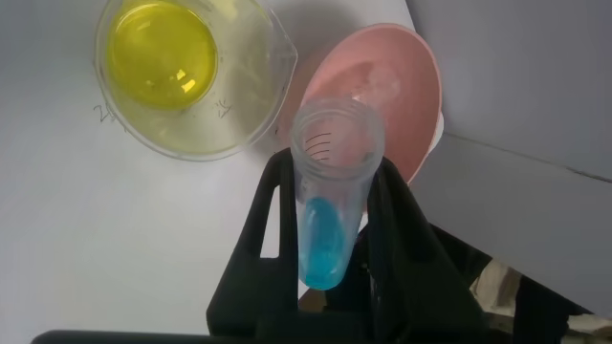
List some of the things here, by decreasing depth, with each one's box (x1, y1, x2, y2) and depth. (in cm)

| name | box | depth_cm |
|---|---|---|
| pink bowl | [278, 24, 442, 183] | 27.4 |
| clear beaker | [95, 0, 297, 161] | 24.4 |

